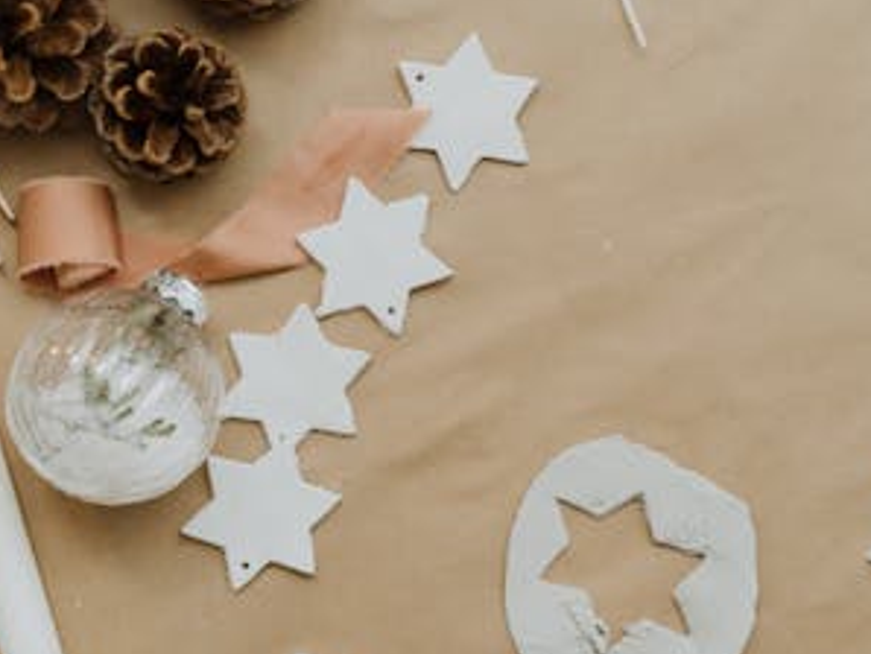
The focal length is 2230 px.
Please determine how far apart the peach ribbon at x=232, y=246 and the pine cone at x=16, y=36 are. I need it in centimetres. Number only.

11.1

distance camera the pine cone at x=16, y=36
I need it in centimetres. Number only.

81.8

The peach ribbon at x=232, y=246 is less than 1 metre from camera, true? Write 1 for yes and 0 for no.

1

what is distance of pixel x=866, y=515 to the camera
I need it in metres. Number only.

0.845

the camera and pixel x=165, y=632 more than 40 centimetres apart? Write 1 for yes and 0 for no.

1

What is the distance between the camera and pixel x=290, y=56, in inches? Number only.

33.8

